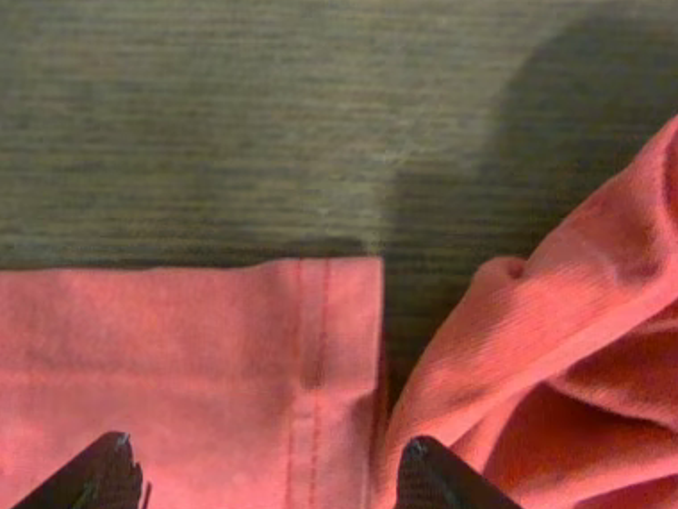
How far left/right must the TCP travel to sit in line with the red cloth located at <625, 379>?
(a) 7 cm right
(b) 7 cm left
a

